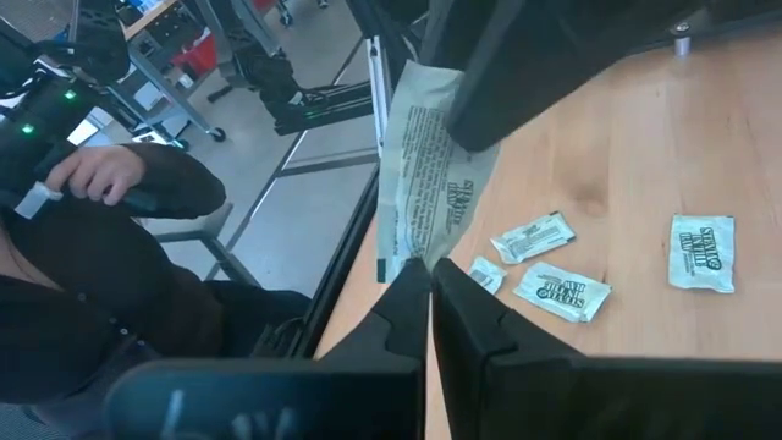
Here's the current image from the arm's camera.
- How far does the white paper sachet located at (701, 234) sit from the thin white sachet located at (546, 234) in inches?
= 4.0
- I'm curious how long the thin white sachet located at (546, 234) is. Give it in inches.
= 2.3
- The thin white sachet located at (546, 234) or the white paper sachet located at (701, 234), which one's closer?
= white paper sachet
